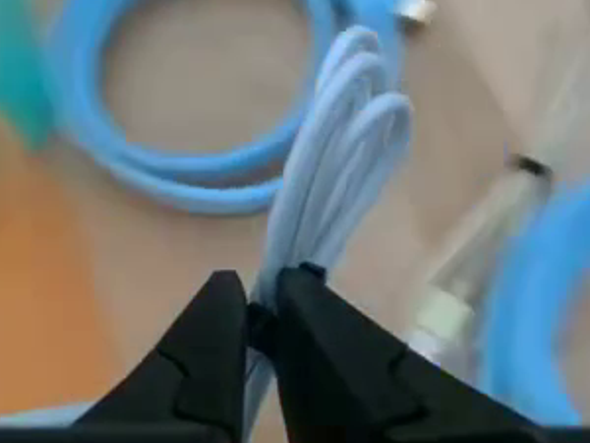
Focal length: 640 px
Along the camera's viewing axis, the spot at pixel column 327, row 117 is 12.1 centimetres out.
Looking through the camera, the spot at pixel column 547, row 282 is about 22.8 centimetres away.
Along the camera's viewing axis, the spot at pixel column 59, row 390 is 24.1 centimetres out.
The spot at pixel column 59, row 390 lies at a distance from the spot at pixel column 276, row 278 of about 17.5 centimetres.
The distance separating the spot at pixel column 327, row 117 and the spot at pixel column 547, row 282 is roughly 13.8 centimetres.
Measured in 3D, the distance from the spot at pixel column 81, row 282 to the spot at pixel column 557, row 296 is 17.7 centimetres.
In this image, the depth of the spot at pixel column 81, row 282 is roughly 25.6 centimetres.
